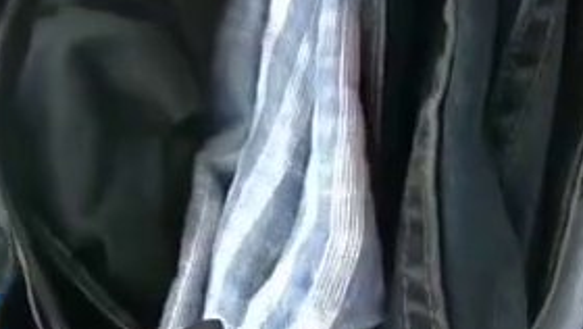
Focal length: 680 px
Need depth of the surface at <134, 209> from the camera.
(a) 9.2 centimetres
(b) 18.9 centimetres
b

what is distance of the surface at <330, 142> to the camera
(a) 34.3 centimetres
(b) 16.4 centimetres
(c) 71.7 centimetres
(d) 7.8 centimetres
b

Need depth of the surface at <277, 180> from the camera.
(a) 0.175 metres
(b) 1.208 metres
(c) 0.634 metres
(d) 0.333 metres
a

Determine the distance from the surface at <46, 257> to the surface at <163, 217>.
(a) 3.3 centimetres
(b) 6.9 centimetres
a

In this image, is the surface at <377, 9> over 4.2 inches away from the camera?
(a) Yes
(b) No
a

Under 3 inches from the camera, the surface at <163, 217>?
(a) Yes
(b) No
b

